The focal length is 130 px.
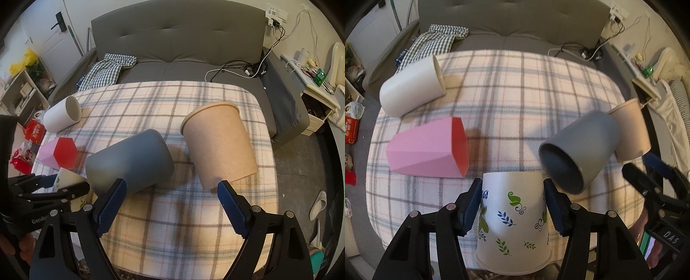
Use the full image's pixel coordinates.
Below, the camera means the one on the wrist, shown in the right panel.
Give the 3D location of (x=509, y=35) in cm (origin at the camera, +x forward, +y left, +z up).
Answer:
(56.9, 1.6, 66.0)

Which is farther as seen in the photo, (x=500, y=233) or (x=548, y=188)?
(x=548, y=188)

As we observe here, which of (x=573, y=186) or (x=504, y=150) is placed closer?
(x=573, y=186)

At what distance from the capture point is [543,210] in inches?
3.67

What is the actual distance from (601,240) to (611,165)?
7.22 inches

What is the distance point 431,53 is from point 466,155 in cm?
61.5

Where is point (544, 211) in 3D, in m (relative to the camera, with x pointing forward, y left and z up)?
(0.094, -0.025, -0.051)

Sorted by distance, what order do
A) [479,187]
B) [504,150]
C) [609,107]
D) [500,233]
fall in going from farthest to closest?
1. [609,107]
2. [504,150]
3. [479,187]
4. [500,233]

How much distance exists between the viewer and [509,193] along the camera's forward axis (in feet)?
0.294

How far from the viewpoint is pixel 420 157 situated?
0.102m

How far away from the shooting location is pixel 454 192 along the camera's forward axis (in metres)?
0.148

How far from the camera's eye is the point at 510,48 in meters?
0.525

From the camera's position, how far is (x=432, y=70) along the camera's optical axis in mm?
126

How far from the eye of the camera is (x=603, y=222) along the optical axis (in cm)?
6.0

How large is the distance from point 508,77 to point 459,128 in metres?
0.139

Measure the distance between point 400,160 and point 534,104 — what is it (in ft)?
0.651

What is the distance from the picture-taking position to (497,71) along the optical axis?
0.212 m
